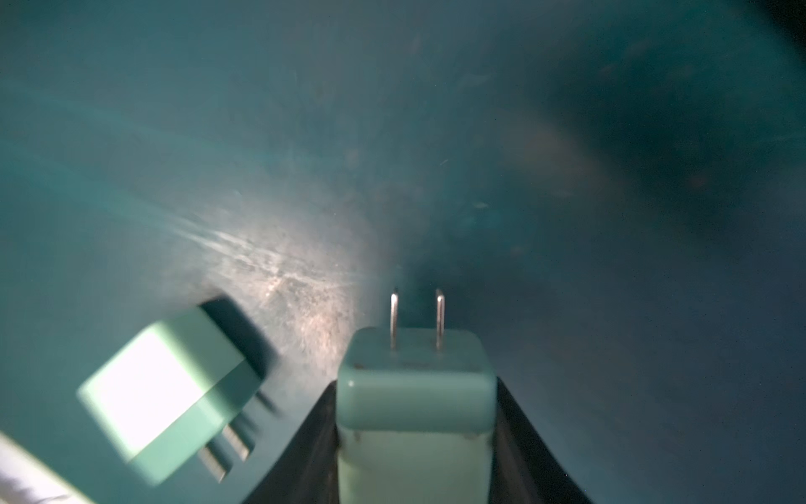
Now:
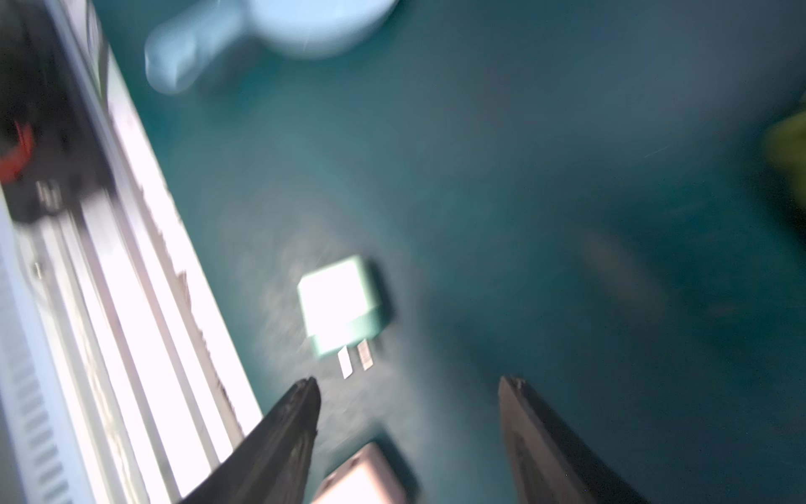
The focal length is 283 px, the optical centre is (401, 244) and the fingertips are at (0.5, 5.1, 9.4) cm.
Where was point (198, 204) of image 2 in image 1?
out of view
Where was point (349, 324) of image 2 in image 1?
[181, 425]
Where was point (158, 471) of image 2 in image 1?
out of view
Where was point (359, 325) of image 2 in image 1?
[204, 414]
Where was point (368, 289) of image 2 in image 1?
[200, 354]
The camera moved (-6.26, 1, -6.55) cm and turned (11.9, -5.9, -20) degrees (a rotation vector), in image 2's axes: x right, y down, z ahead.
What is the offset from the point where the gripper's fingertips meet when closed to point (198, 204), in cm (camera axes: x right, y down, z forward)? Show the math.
Match in image 1: out of view, so can't triangulate
Depth ≈ 21.8 cm
Right of the camera ≈ -15.7 cm
Down from the camera ≈ -2.8 cm
Offset = (right, down, depth) - fingertips = (-15.7, -2.8, 21.8) - (0.5, 5.1, 9.4) = (-16.2, -7.9, 12.4) cm
If I closed now, would that point be between the fingertips? no
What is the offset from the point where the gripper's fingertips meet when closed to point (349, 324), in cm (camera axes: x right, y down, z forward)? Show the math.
Match in image 1: (181, 425)
Lens distortion: small
With the camera's turn undone = (181, 425) rotated by (-11.9, 5.9, 20) degrees = (140, 406)
Parallax in x = 140 - 349 = -209 px
Pixels from centre = 140 - 401 = -261 px
Depth = (focal length · move right - pixels from centre · move ahead) / parallax = (283 · (-6.26) - (-261) · (-6.55)) / (-209) = (-1771.58 - 1709.55) / (-209) = -3481.13 / (-209) = 16.7 cm
Right of the camera ≈ -3.1 cm
Down from the camera ≈ 4.4 cm
Offset = (right, down, depth) - fingertips = (-3.1, 4.4, 16.7) - (0.5, 5.1, 9.4) = (-3.6, -0.7, 7.3) cm
If I closed now, would that point be between the fingertips? no
